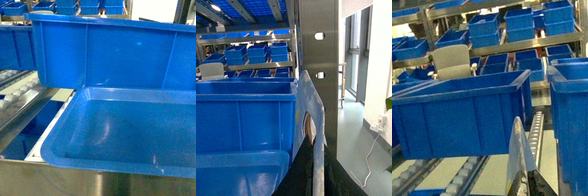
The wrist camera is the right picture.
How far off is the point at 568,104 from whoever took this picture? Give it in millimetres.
It's 355 mm away.
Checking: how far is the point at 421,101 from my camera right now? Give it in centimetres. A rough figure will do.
The point at 421,101 sits about 67 cm away.
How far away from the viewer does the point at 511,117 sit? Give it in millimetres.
Estimated at 642 mm.
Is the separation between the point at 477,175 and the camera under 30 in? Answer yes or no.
Yes.
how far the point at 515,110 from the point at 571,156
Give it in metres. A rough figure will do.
I'd say 0.30 m.
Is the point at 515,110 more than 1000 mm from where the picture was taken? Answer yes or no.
No.
